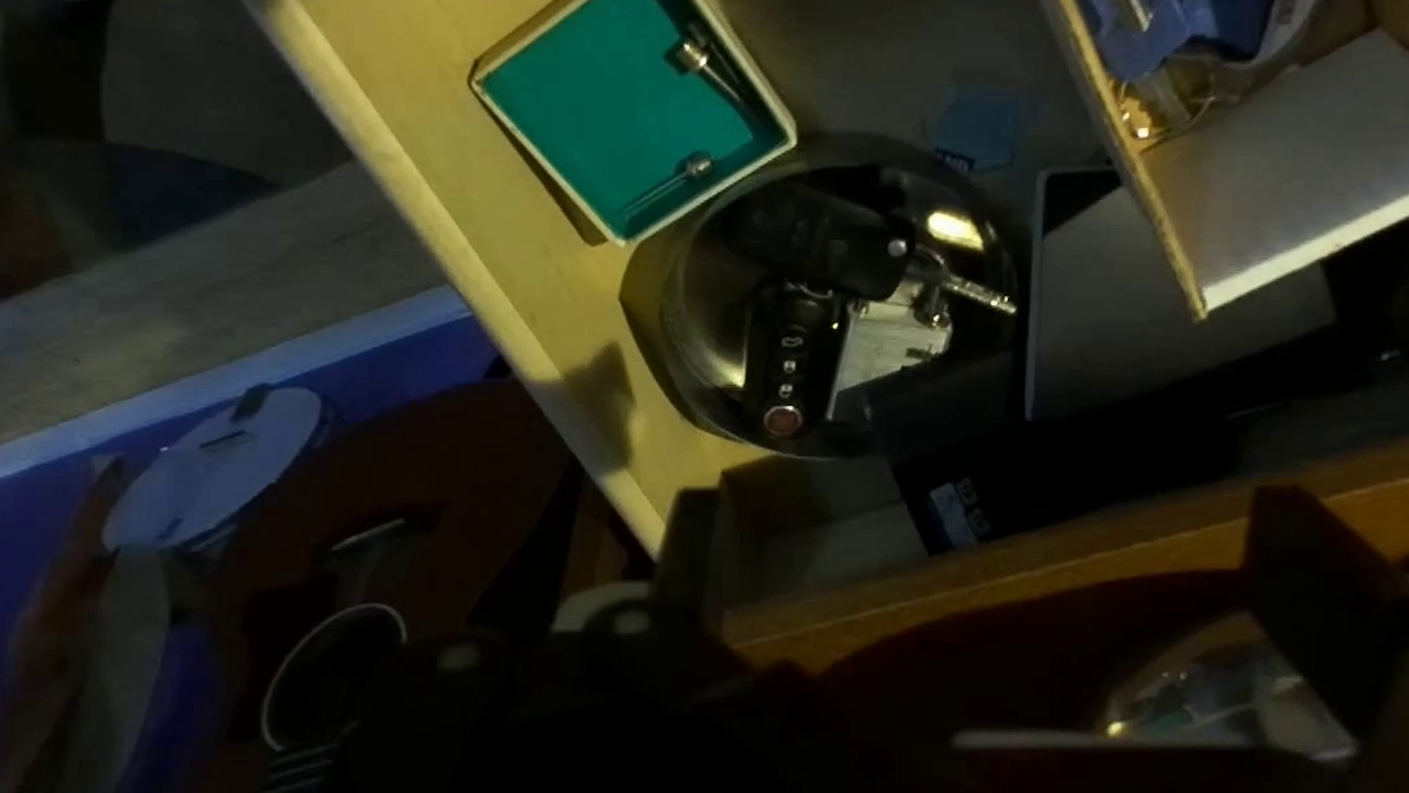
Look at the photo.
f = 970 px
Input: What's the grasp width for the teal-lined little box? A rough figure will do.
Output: 7 centimetres
